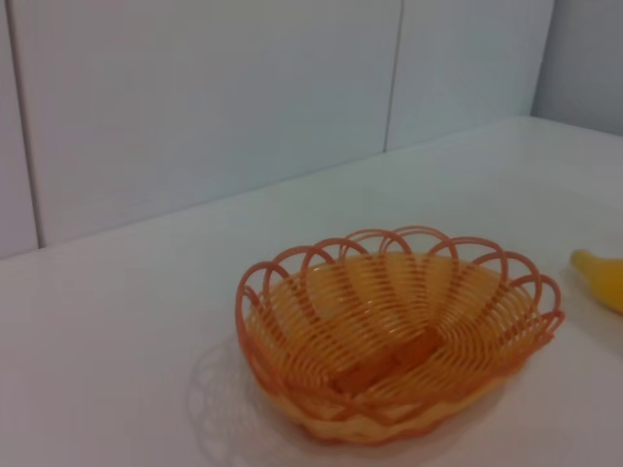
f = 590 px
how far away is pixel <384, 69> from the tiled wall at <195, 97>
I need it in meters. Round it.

Approx. 0.24 m

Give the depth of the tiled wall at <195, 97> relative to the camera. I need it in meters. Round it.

Approx. 0.45 m

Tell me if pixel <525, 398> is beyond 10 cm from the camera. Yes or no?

Yes

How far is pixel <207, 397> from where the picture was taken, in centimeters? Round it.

Approx. 28 cm

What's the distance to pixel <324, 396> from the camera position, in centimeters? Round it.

Approx. 22 cm

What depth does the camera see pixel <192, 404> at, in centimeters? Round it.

Approx. 28 cm

